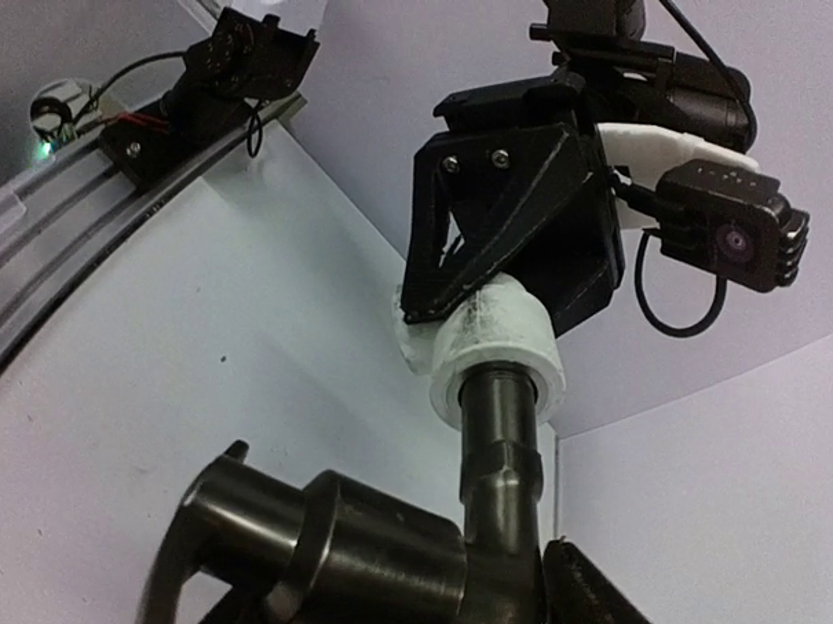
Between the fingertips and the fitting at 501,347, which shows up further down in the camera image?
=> The fingertips
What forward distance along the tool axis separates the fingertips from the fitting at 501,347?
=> 1.7 in
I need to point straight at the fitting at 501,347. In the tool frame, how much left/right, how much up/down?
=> 0.7 in to the right / 1.2 in up
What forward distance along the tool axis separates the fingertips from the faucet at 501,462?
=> 0.7 in
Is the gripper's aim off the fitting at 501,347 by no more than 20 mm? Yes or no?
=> No
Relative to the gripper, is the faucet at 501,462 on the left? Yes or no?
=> No
